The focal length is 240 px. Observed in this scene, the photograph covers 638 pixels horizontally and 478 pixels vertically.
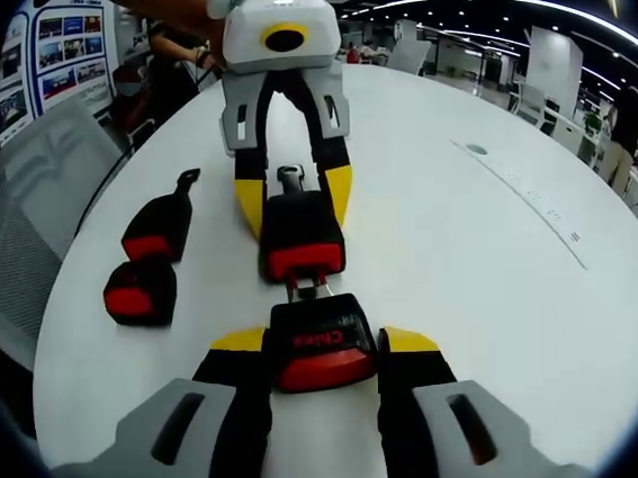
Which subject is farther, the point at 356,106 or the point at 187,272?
the point at 356,106

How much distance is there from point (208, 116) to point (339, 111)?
0.477 meters

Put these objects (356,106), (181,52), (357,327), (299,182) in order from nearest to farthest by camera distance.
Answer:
(357,327), (299,182), (356,106), (181,52)

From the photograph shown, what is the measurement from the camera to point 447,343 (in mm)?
119

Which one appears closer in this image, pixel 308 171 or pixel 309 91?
pixel 309 91

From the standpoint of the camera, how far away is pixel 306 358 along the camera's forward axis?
0.096 meters

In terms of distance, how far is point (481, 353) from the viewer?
110mm

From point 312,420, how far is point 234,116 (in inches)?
7.64

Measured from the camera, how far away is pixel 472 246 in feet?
0.569

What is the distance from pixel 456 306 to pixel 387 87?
0.752 m

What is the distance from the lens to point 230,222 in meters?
0.201

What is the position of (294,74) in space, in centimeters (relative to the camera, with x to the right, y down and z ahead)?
(-1.8, -12.4, 14.9)

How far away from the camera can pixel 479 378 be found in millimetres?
99

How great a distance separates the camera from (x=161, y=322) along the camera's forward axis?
0.121 meters

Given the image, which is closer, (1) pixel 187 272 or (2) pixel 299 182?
(1) pixel 187 272

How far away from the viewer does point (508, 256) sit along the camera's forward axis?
0.162 metres

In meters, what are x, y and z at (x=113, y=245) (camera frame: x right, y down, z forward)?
(-0.213, 0.010, 0.178)

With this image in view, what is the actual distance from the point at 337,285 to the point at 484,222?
16.4 centimetres

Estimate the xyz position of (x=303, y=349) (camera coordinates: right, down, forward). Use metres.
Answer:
(-0.007, 0.050, 0.099)

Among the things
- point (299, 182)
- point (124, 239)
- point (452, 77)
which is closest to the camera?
point (124, 239)

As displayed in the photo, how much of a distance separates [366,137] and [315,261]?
25.6 centimetres

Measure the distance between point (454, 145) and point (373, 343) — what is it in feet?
1.142

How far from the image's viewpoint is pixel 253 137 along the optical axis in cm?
15.3
